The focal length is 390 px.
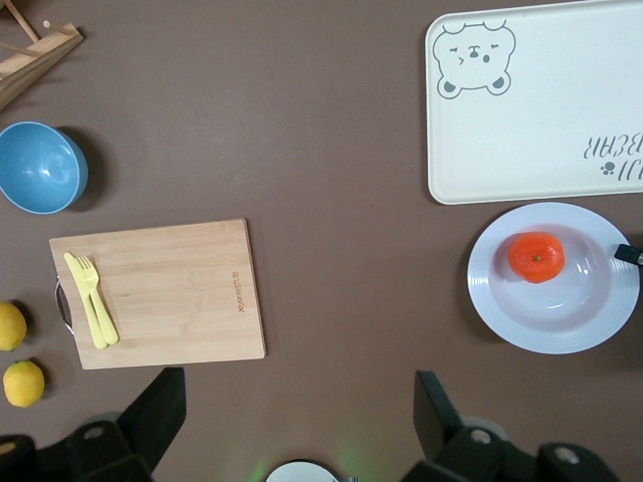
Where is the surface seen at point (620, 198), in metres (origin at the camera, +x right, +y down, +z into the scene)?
(0.452, -0.072, 0.590)

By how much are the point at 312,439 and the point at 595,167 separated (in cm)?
64.6

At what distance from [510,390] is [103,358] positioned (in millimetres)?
708

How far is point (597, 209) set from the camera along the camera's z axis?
59.5cm

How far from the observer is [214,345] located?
2.163 feet

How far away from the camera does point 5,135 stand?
22.14 inches

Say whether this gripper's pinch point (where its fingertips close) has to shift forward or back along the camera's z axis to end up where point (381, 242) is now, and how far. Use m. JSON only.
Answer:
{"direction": "forward", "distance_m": 0.455}

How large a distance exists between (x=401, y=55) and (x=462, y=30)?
0.09 metres

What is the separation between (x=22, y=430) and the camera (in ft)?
2.40

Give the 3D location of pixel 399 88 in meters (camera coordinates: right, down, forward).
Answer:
(0.110, -0.230, 0.569)

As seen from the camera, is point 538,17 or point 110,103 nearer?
point 538,17

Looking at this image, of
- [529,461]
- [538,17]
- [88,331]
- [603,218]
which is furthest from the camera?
[88,331]

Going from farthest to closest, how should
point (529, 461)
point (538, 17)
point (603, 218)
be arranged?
point (603, 218) → point (538, 17) → point (529, 461)

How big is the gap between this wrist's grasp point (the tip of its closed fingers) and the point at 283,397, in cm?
56.4

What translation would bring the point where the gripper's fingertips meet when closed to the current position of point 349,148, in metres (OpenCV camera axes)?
(0.047, -0.210, 0.427)

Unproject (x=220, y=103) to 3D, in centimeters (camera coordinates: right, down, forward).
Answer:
(-15.7, -21.4, 58.7)

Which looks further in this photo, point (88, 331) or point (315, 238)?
point (88, 331)

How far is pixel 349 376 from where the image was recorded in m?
0.67

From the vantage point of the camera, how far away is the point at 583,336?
616 millimetres

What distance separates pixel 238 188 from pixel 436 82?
33.6 centimetres

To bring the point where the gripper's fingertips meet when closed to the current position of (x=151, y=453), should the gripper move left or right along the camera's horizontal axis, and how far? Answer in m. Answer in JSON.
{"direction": "left", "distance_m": 0.045}

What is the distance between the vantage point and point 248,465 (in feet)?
2.36

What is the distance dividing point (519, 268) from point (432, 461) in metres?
0.56

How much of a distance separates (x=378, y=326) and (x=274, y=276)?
19.1cm

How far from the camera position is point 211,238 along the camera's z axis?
0.62 m

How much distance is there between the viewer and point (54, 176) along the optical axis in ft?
2.00

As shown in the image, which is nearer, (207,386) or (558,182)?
(558,182)
